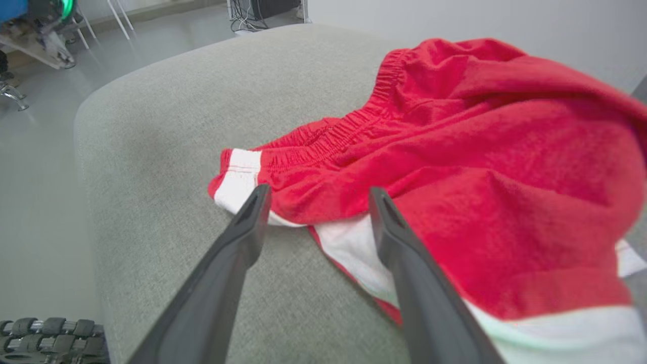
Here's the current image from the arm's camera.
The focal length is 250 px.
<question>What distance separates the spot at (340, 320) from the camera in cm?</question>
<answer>12.1 cm</answer>
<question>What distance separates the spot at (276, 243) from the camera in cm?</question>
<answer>15.3 cm</answer>
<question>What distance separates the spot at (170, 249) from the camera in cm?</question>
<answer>16.1 cm</answer>
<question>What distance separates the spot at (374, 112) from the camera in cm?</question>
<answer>18.9 cm</answer>
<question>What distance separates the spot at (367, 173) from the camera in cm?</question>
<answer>14.9 cm</answer>
